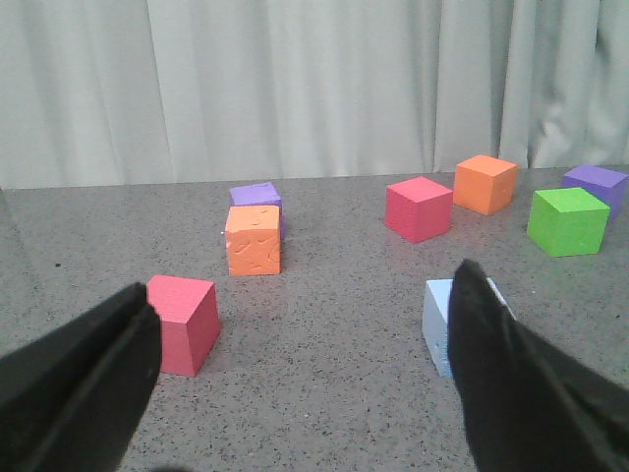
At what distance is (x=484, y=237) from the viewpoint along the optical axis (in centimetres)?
63.1

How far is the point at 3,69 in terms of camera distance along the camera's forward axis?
2.481ft

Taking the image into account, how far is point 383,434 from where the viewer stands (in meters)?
0.37

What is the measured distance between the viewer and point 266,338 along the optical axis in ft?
1.55

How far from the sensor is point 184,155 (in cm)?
81.2

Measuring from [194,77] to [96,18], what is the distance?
0.523 ft

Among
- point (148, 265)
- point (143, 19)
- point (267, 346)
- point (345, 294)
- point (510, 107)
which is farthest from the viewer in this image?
point (510, 107)

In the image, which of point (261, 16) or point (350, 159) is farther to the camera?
point (350, 159)

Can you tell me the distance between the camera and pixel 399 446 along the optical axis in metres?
0.36

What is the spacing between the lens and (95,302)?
1.758ft

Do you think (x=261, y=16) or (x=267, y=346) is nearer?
(x=267, y=346)

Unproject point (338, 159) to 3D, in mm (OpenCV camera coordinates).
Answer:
(40, -93, 825)

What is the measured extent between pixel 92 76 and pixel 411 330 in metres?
0.62

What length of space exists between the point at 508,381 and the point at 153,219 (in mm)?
683

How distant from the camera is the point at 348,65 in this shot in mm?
753

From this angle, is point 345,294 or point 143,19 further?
point 143,19

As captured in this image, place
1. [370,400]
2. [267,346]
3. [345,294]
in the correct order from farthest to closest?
[345,294]
[267,346]
[370,400]

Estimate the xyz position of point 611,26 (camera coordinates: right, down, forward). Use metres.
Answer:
(0.455, -0.289, 0.745)

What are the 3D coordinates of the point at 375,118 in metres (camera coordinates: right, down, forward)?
(0.099, -0.157, 0.788)

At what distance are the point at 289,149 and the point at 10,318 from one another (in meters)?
0.47

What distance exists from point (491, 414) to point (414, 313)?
42.0 cm

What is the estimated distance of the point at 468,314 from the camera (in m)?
0.10

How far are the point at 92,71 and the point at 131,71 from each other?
59mm
